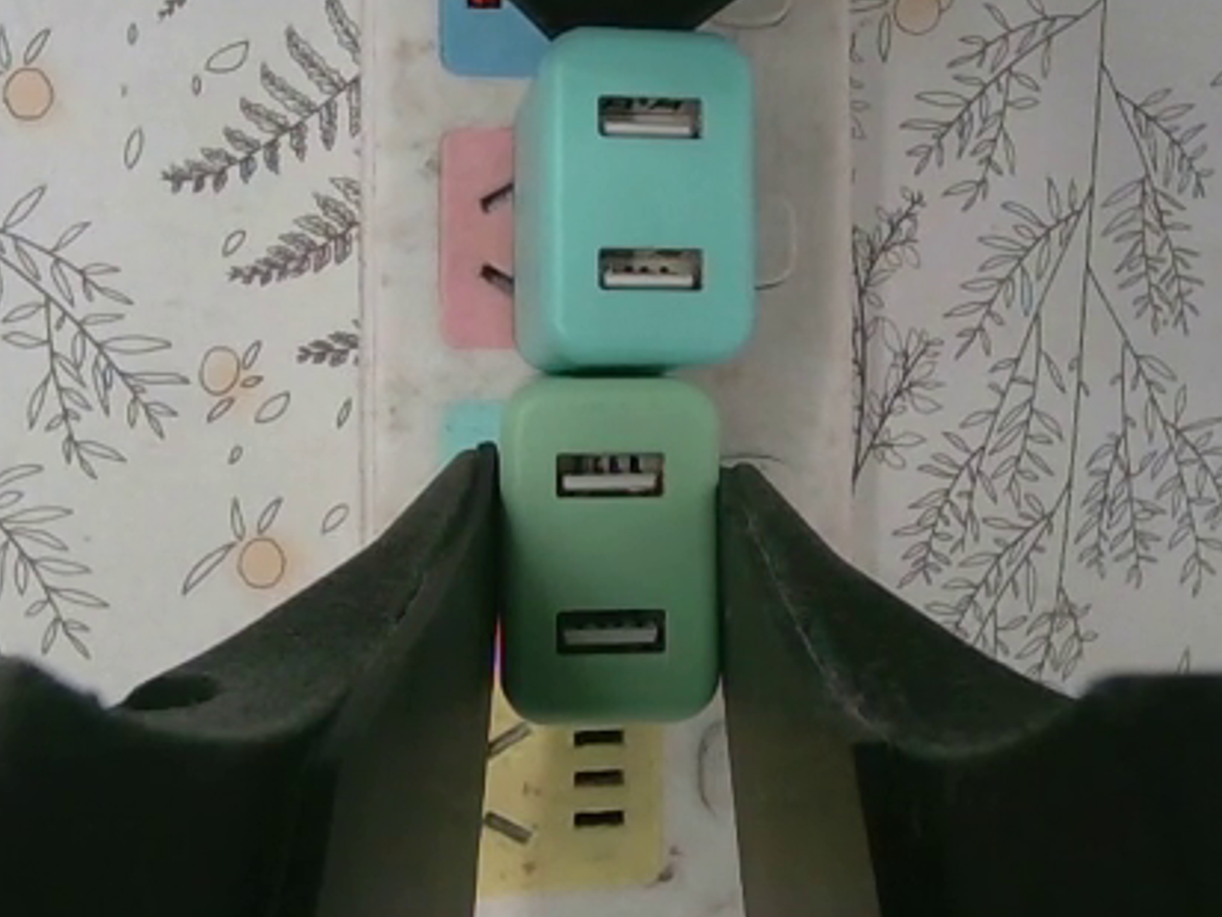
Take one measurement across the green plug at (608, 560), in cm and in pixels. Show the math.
Real span ≈ 3.9 cm
Endpoints: (608, 380), (608, 720)
Span in the image = 720 - 380 = 340 px
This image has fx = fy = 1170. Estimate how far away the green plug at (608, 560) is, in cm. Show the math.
Depth = focal length × real span / span in the image = 1170 × 3.9 / 340 = 13.4 cm
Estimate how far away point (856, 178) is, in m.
0.220
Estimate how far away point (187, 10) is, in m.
0.200
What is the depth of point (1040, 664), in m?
0.225
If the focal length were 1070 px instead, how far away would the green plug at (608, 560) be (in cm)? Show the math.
Depth = focal length × real span / span in the image = 1070 × 3.9 / 340 = 12.3 cm
